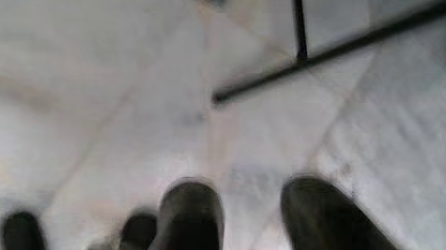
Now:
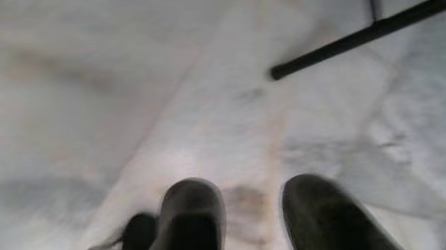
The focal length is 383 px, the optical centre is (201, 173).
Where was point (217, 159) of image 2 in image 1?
[155, 184]
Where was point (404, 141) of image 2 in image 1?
[352, 173]
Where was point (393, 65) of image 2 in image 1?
[345, 93]
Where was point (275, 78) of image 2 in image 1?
[218, 103]
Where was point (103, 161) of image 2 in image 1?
[39, 181]
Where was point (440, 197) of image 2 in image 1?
[387, 231]
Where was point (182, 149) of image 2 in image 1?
[120, 172]
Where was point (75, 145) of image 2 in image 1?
[12, 164]
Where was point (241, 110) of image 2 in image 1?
[182, 134]
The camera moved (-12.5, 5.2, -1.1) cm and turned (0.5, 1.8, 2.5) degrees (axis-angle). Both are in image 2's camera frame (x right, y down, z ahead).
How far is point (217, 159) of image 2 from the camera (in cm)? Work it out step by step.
Match in image 1: (155, 184)
Lens distortion: small
Corrected for the turn = (155, 184) rotated by (-0.5, -1.8, -2.5) degrees = (143, 190)
Parallax in x = 143 - 217 = -74 px
Pixels from centre = 143 - 201 = -58 px
Depth = (focal length * move right - pixels from centre * move ahead) / parallax = (383 * (-12.5) - (-58) * (-1.1)) / (-74) = (-4787.5 - 63.8) / (-74) = -4851.3 / (-74) = 65.6 cm
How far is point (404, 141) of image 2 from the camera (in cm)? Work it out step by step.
Match in image 1: (352, 173)
Lens distortion: small
Corrected for the turn = (352, 173) rotated by (-0.5, -1.8, -2.5) degrees = (338, 170)
Parallax in x = 338 - 404 = -66 px
Pixels from centre = 338 - 201 = 137 px
Depth = (focal length * move right - pixels from centre * move ahead) / parallax = (383 * (-12.5) - 137 * (-1.1)) / (-66) = (-4787.5 - (-150.7)) / (-66) = -4636.8 / (-66) = 70.3 cm
